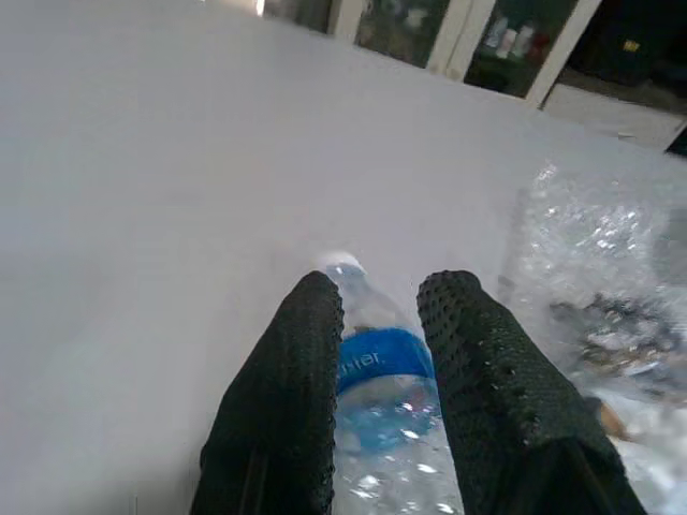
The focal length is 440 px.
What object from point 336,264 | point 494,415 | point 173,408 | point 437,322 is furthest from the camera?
point 336,264

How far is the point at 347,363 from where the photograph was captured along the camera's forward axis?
0.163 m

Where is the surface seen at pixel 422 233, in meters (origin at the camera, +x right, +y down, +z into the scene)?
(0.053, -0.016, 0.309)

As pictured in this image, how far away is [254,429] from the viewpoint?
60 millimetres

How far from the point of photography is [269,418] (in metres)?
0.061

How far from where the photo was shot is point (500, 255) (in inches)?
12.29

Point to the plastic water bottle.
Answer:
(376, 371)

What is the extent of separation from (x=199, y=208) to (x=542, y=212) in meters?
0.253

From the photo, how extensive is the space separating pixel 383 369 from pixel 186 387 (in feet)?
0.279

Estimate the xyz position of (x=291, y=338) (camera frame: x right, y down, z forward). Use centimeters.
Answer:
(-0.9, 1.4, 7.3)

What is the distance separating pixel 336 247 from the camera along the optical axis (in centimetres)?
27.5

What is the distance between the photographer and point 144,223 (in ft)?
0.809

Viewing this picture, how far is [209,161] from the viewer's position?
30.8cm

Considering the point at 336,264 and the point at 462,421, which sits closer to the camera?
the point at 462,421

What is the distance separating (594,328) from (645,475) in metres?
0.076

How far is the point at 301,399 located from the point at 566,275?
0.869 feet

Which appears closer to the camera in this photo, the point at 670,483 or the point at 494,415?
the point at 494,415

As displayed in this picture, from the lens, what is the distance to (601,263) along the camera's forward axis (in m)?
0.287
